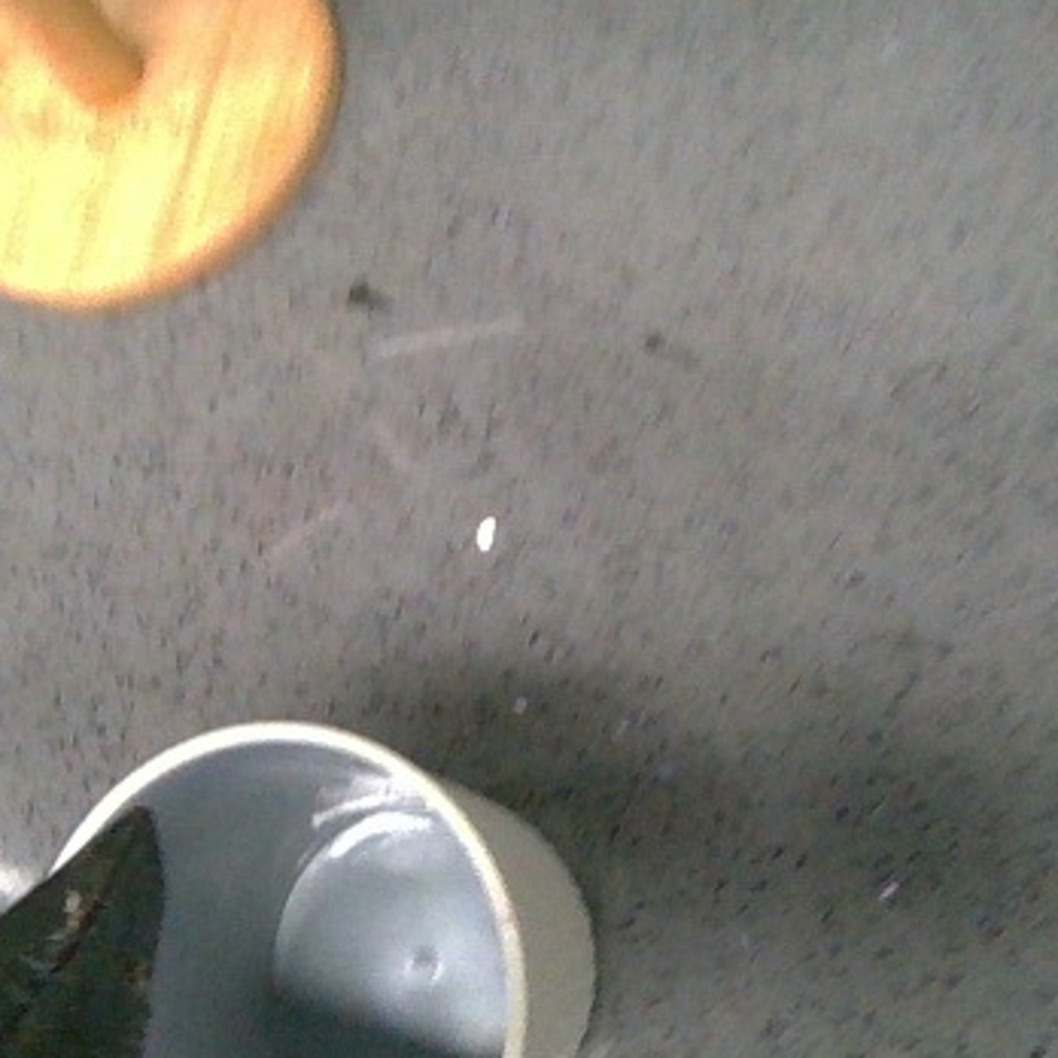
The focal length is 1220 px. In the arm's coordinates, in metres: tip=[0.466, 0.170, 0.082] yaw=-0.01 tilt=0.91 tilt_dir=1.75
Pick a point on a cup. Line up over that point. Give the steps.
Cup: pixel (326, 992)
Going straight down, the gripper lands at: (716, 957)
Error right in the picture ≈ -0.084 m
Error up in the picture ≈ -0.008 m
Picture right, in the arm's axes = (cos(yaw), sin(yaw)) = (cos(-0.01), sin(-0.01)) = (1.000, -0.010)
Picture up, in the arm's axes = (-sin(yaw), cos(yaw)) = (0.010, 1.000)
Move = error right · picture right + error up · picture up = -0.084 · (1.000, -0.010) + (-0.008) · (0.010, 1.000) = (-0.084, -0.007) m
New position = tip + move = (0.466, 0.170) + (-0.084, -0.007) = (0.382, 0.163) m
Distance to move = √((-0.084)² + (-0.007)²) = 0.084 m
Lined up already (within 0.02 m)? 0.084 ≥ 0.02, so no
